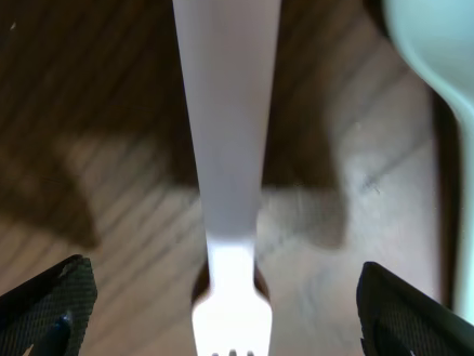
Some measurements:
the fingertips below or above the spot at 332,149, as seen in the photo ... below
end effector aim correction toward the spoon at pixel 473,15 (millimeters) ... right 52, up 68
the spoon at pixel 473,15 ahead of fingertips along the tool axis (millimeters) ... 6
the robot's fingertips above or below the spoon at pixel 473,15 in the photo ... below
